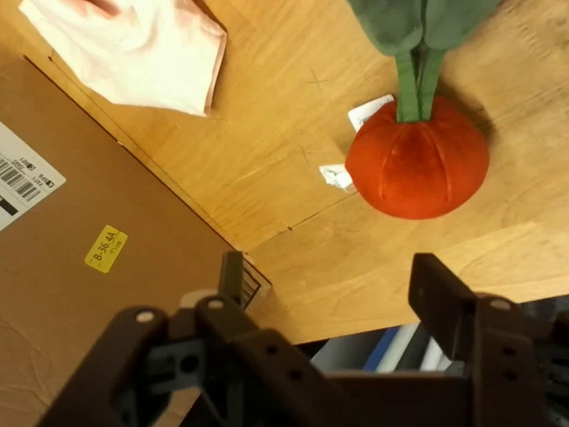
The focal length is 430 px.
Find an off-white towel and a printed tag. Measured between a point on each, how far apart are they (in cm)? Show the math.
Off-white towel: at (140, 48), depth ≈ 34.1 cm
Printed tag: at (111, 241), depth ≈ 44.8 cm
Gap in the image plane ≈ 16.7 cm
Depth gap = 44.8 - 34.1 = 10.7 cm
Distance = √(gap in the image plane² + depth gap²) = √(16.7² + 10.7²) = 19.8 cm
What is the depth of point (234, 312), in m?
0.119
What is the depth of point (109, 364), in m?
0.096
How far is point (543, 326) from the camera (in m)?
0.120
